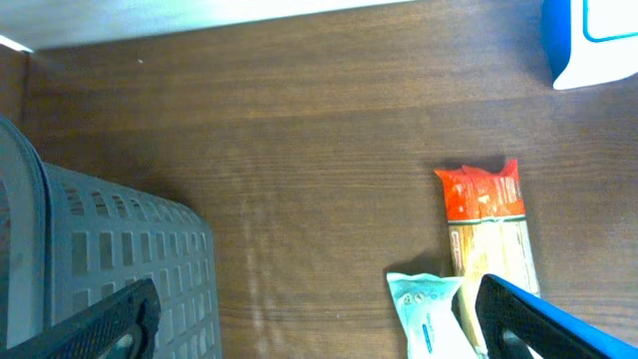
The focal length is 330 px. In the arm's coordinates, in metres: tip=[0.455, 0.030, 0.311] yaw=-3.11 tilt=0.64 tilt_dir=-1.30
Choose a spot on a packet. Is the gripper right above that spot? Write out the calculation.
Packet: pixel (483, 199)
Where the gripper would land: (361, 247)
Gap right in the picture ≈ 0.135 m
Gap up in the picture ≈ 0.055 m
Picture right, in the arm's axes = (cos(yaw), sin(yaw)) = (cos(-3.11), sin(-3.11)) = (-1.000, -0.032)
Picture up, in the arm's axes = (-sin(yaw), cos(yaw)) = (0.032, -1.000)
Move = gap right × picture right + gap up × picture up = 0.135 × (-1.000, -0.032) + 0.055 × (0.032, -1.000) = (-0.133, -0.059) m
Target = tip + move = (0.455, 0.030) + (-0.133, -0.059) = (0.322, -0.029) m
Distance to move = √((-0.133)² + (-0.059)²) = 0.145 m
Lined up (within 0.02 m)? 0.145 ≥ 0.02, so no
